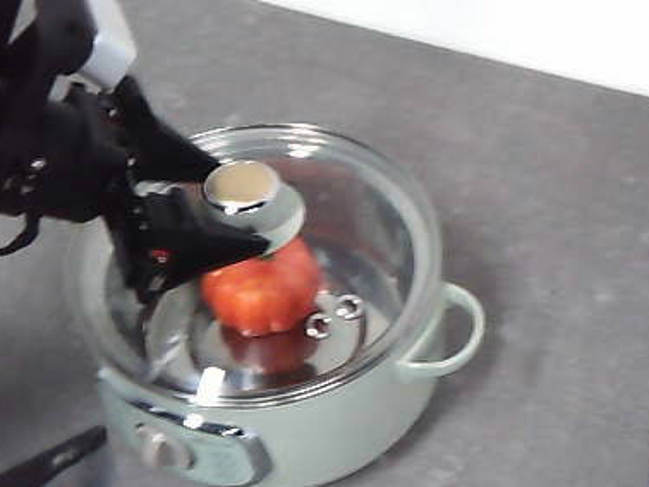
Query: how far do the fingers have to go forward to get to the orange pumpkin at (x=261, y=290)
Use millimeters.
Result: approximately 384 mm
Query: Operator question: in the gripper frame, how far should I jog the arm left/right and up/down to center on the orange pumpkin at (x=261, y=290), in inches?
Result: left 3.3 in, then down 4.5 in
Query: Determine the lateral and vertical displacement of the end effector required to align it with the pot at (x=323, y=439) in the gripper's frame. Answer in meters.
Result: left 0.038 m, then down 0.181 m
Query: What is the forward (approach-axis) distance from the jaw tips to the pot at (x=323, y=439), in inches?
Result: approximately 11.7 in
